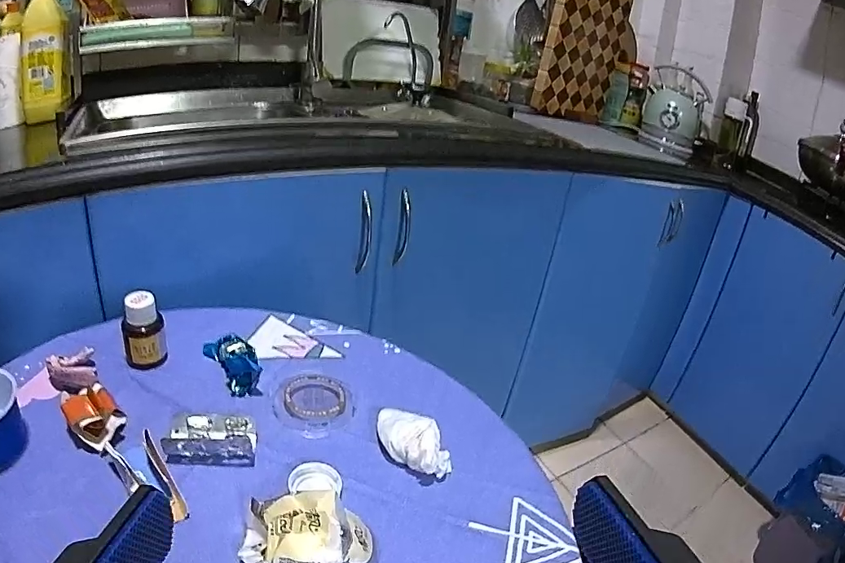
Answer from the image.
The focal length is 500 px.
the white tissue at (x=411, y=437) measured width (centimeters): 4.4
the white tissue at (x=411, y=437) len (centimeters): 6.3
